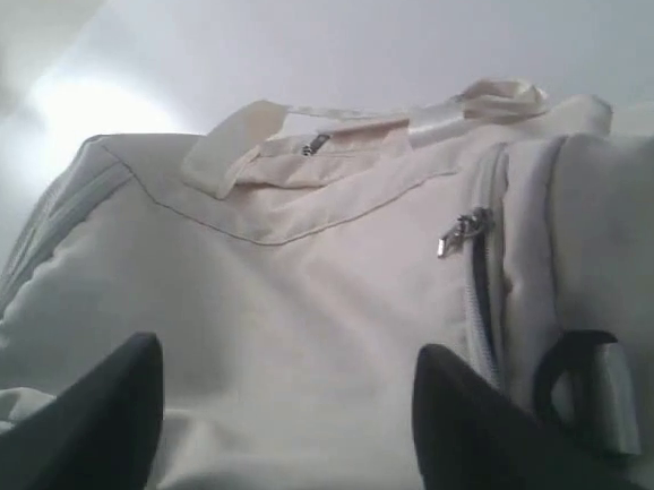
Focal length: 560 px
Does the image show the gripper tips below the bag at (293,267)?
Yes
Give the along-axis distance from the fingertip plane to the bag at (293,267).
9.8 inches
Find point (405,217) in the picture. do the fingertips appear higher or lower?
Lower
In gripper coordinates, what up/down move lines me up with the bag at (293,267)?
Down by 3.3 inches
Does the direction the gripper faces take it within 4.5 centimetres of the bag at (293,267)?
No
